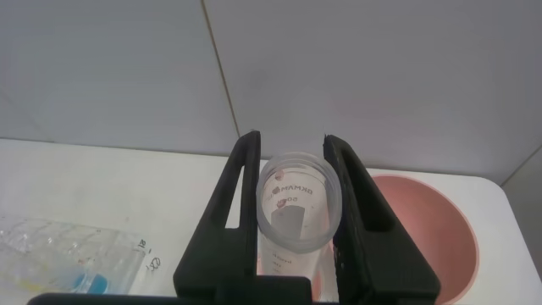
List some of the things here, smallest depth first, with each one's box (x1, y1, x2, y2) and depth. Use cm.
- pink bowl: [373, 175, 478, 304], 31.7 cm
- clear plastic bottle: [0, 216, 146, 297], 37.2 cm

